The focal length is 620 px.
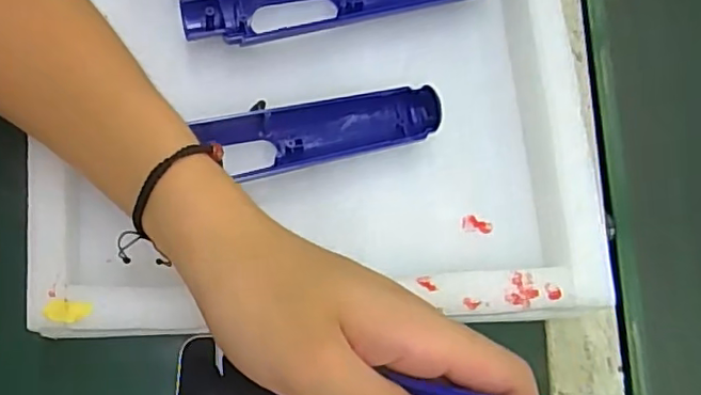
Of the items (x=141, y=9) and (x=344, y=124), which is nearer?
(x=344, y=124)

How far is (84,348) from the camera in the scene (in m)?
0.315

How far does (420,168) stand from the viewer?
14.16 inches

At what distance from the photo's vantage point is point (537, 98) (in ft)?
1.226

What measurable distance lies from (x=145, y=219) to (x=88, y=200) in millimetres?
80

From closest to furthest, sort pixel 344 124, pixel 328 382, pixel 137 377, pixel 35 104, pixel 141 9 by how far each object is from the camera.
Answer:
pixel 328 382, pixel 35 104, pixel 137 377, pixel 344 124, pixel 141 9

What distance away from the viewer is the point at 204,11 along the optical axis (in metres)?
0.341

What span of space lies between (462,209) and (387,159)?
1.93 inches

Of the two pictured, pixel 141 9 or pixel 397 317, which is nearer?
pixel 397 317

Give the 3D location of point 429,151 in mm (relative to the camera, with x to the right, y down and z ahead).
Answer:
(41, -25, 363)

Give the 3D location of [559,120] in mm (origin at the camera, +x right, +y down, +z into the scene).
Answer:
(109, -41, 371)

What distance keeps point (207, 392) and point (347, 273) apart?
126 millimetres

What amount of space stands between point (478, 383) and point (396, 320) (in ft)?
0.130

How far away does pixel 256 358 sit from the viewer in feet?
0.728

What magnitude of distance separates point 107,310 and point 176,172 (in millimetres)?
86

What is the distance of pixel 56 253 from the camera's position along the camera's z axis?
28.4 cm

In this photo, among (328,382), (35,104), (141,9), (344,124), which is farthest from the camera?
(141,9)

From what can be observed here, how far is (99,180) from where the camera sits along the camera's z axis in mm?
266

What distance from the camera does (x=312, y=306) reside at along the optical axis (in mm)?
226

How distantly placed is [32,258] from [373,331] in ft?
0.563

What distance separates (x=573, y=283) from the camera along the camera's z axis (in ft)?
1.078

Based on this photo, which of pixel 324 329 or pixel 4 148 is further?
pixel 4 148

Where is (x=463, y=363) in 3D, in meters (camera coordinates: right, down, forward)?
(0.039, 0.061, 0.238)
